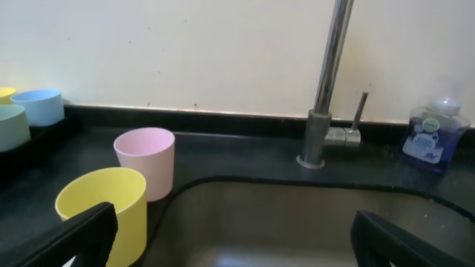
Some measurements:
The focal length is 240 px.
how far away is the faucet from the camera in this shot
Reply in plain English.
Answer:
Its depth is about 379 mm.
From the image, estimate how long the soap bottle really is. Reply in plain English.
Answer:
It's about 118 mm long.
How much is the distance from the faucet at (322, 134) to the yellow cup at (114, 185)? Reply in plain English.
Answer:
~296 mm
